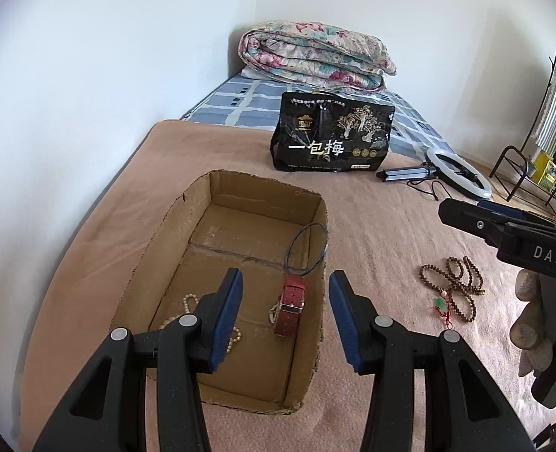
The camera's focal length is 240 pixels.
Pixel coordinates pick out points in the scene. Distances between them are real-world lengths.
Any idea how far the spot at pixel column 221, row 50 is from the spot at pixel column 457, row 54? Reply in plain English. The distance is about 158.1 cm.
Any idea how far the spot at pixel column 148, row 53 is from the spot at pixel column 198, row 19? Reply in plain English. The distance is about 28.7 cm.
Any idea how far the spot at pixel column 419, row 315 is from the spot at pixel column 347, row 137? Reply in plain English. The distance is about 33.3 cm.
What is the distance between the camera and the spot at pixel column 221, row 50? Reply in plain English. 75.4 cm or so.
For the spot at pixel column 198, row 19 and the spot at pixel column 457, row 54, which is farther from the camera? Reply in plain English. The farther one is the spot at pixel column 457, row 54.
